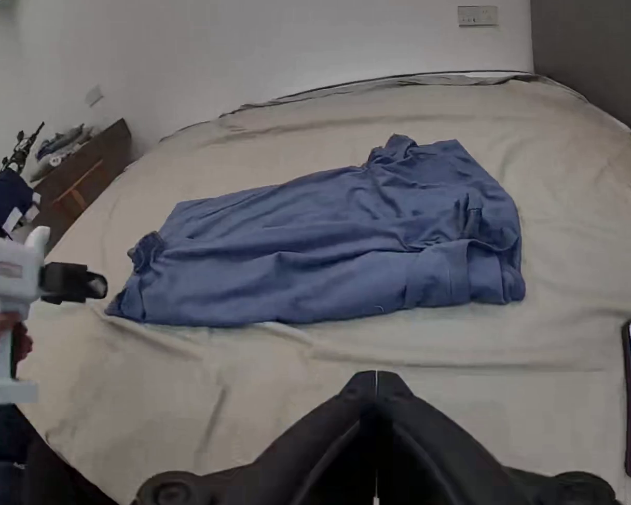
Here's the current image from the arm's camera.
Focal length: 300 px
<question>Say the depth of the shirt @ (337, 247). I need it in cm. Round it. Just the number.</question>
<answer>38</answer>
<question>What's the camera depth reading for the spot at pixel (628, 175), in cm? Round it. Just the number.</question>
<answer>31</answer>
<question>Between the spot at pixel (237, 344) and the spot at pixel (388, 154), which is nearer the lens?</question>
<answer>spot at pixel (237, 344)</answer>
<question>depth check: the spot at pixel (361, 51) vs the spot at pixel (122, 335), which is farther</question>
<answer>spot at pixel (361, 51)</answer>
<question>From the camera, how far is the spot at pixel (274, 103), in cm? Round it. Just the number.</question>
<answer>122</answer>
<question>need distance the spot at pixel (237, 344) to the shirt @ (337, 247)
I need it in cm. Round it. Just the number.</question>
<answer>17</answer>
